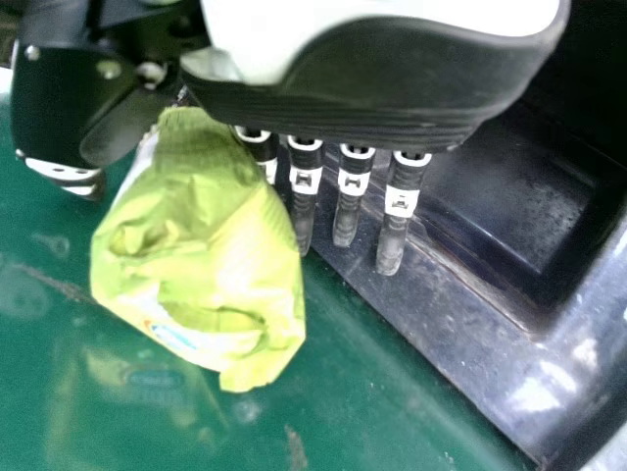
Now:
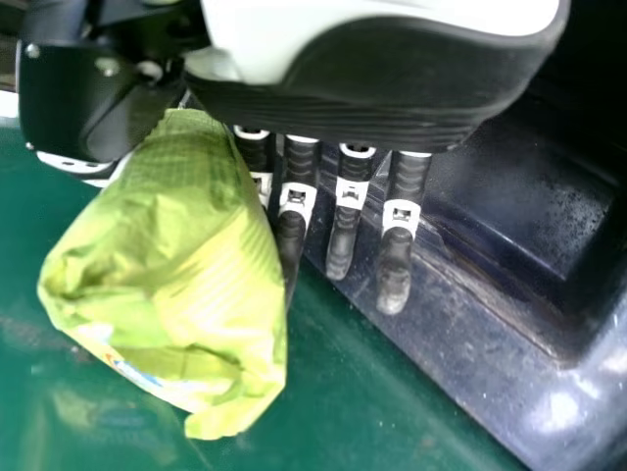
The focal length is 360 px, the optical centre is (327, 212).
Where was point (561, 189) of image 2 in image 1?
[540, 188]
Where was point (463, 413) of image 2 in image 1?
[444, 380]
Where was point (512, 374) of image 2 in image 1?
[488, 344]
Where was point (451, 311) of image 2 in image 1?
[434, 287]
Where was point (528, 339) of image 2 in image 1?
[502, 313]
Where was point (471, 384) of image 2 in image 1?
[451, 352]
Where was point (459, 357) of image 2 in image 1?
[441, 328]
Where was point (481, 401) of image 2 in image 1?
[460, 369]
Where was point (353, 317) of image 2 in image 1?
[343, 294]
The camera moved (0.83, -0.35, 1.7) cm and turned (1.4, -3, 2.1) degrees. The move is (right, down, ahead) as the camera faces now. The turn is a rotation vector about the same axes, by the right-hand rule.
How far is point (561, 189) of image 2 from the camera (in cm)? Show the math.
In image 1: (540, 188)
Lens distortion: too large to triangulate
Depth ~ 36.7 cm
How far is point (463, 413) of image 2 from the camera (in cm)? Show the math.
In image 1: (444, 380)
Lens distortion: too large to triangulate
Depth ~ 12.1 cm
